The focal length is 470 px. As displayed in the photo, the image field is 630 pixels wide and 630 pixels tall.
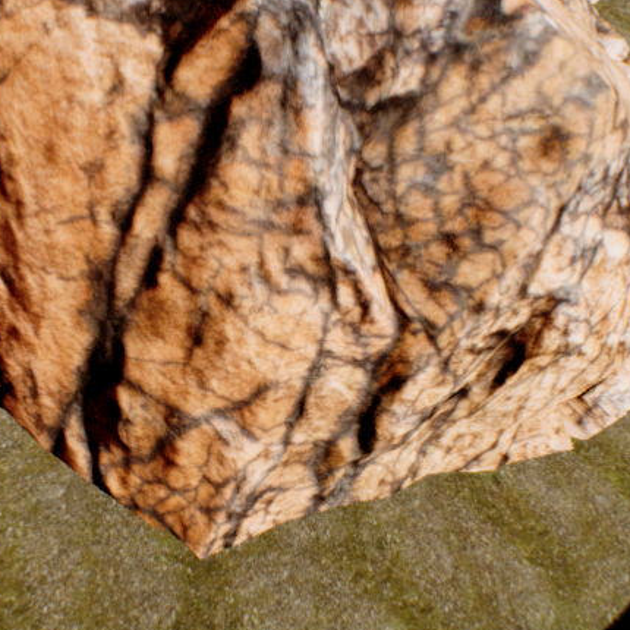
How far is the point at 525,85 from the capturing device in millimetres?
6961

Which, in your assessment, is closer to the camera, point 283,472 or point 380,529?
point 283,472

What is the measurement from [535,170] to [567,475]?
7.01 m

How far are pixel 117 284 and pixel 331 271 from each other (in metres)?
3.14

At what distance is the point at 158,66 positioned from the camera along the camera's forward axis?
611 cm

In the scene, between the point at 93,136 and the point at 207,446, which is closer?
the point at 93,136

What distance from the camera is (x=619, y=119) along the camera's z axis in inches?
280

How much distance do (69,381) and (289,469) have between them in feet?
13.2

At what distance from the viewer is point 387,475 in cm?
900

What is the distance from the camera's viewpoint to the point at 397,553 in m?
8.63

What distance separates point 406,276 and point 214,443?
154 inches

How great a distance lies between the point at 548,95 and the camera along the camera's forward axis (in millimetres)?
6951

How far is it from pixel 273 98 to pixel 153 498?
6475 mm

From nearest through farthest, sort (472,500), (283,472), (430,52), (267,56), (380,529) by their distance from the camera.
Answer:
(267,56) < (430,52) < (283,472) < (380,529) < (472,500)

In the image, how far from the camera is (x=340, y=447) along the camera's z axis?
7.85 m

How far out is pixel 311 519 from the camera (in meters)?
8.59

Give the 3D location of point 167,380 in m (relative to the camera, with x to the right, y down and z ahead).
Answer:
(-2.30, 1.02, 6.94)

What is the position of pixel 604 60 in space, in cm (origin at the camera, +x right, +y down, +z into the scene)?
(452, -398, 855)

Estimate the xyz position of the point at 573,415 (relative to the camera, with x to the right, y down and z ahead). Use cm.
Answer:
(595, 243, 1161)

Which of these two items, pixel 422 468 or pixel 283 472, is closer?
pixel 283 472

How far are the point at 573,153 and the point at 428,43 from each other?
244cm

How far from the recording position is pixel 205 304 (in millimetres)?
6494

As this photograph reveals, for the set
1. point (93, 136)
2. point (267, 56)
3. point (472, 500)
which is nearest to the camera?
point (267, 56)
